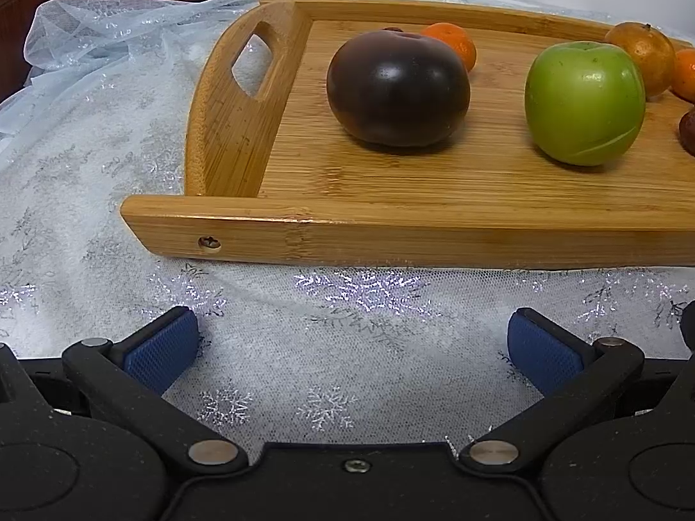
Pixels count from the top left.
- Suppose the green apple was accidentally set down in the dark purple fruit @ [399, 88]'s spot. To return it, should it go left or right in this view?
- Right
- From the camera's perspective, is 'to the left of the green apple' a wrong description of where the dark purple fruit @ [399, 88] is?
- No
